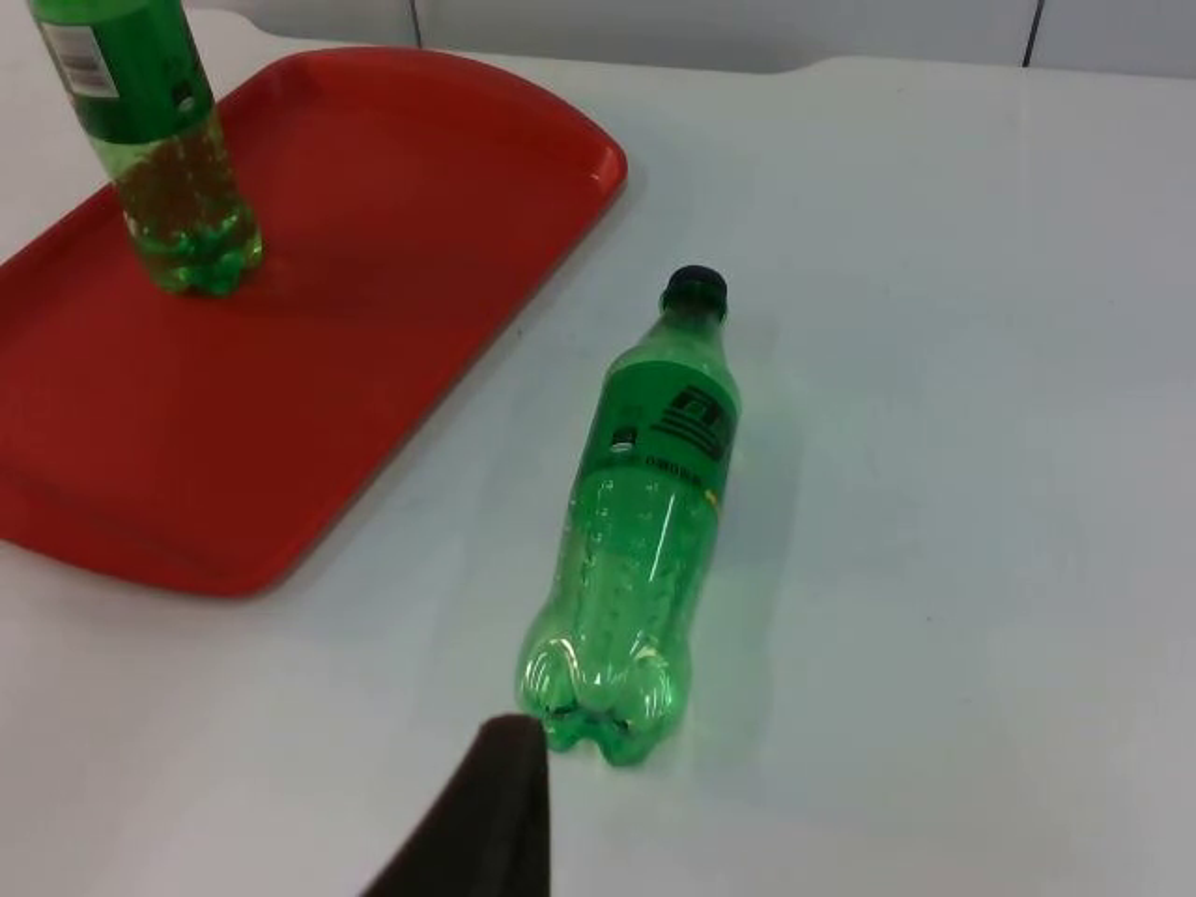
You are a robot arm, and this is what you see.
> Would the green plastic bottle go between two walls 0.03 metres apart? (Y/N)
N
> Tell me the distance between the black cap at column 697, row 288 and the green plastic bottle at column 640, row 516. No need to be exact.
approximately 0.15 metres
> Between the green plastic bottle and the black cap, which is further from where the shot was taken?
the black cap
